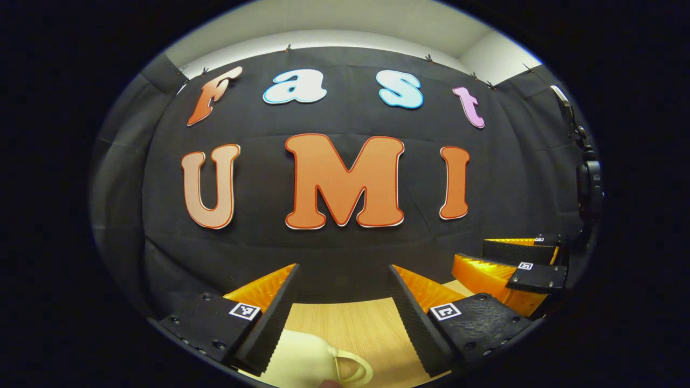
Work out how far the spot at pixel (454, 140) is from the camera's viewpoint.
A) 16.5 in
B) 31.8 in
A) 16.5 in
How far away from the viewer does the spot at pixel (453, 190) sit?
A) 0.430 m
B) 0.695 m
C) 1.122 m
A) 0.430 m
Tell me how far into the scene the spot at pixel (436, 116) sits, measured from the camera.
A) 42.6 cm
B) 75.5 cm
A) 42.6 cm
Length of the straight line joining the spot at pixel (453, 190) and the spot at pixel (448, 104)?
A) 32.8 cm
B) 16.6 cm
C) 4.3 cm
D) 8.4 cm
A) 32.8 cm
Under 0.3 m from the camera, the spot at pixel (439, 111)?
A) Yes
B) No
B) No
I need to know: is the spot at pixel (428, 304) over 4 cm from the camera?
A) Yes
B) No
A) Yes
